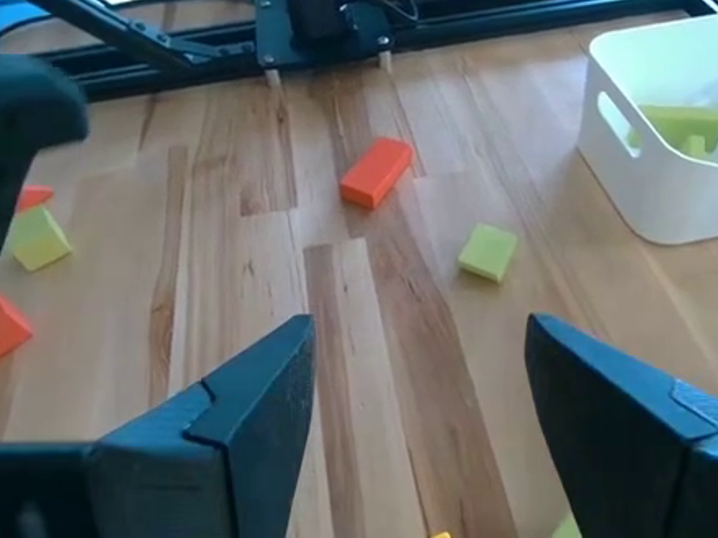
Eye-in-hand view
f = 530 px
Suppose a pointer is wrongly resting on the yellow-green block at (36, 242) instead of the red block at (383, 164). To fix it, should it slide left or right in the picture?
right

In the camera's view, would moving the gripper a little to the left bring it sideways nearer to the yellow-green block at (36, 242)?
yes

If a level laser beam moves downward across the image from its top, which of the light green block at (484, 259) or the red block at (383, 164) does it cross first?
the red block

